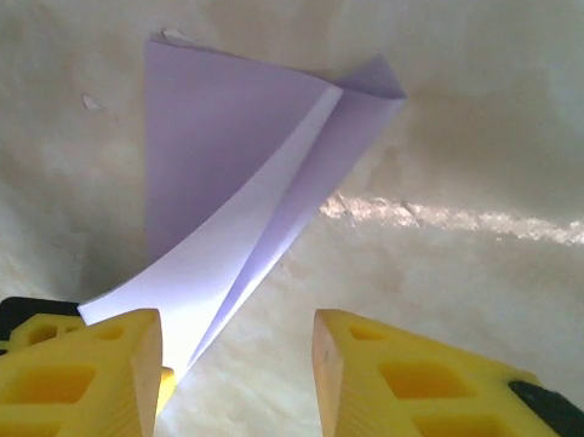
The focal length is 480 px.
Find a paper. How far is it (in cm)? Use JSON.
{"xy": [252, 141], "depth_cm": 15.0}
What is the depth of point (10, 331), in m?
0.17
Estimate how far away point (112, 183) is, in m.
0.19
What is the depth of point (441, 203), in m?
0.12
